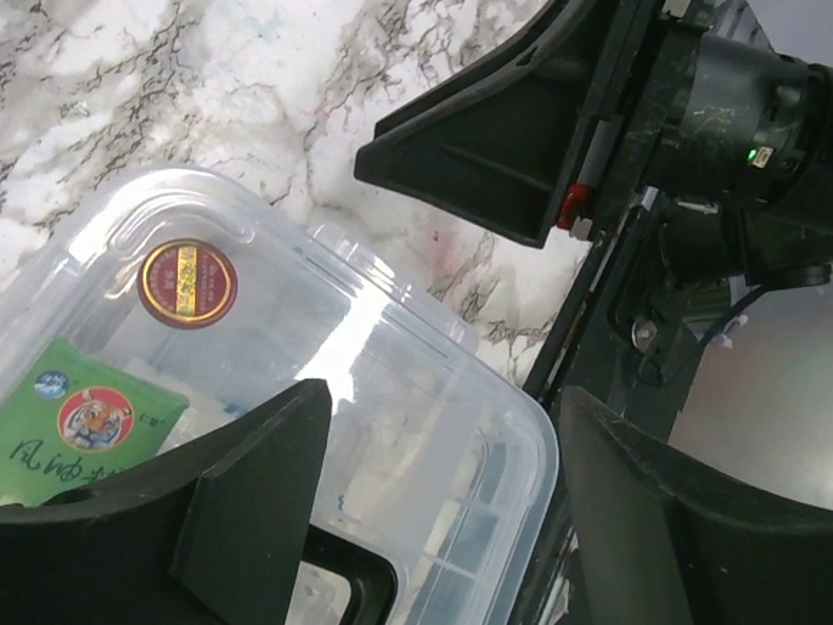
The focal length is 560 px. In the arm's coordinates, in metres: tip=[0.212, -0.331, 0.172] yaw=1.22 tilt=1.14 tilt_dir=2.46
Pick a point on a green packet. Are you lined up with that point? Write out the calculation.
Green packet: at (81, 420)
Spot straight below the gripper: (383, 404)
Error right in the picture ≈ -0.078 m
Error up in the picture ≈ -0.004 m
Picture right, in the arm's axes = (cos(yaw), sin(yaw)) = (cos(1.22), sin(1.22)) = (0.344, 0.939)
Picture up, in the arm's axes = (-sin(yaw), cos(yaw)) = (-0.939, 0.344)
Move = error right * picture right + error up * picture up = -0.078 * (0.344, 0.939) + (-0.004) * (-0.939, 0.344) = (-0.023, -0.075) m
Target = tip + move = (0.212, -0.331) + (-0.023, -0.075) = (0.189, -0.406) m
Length of the move = sqrt((-0.023)^2 + (-0.075)^2) = 0.078 m
Lined up (within 0.02 m)? 0.078 >= 0.02, so no
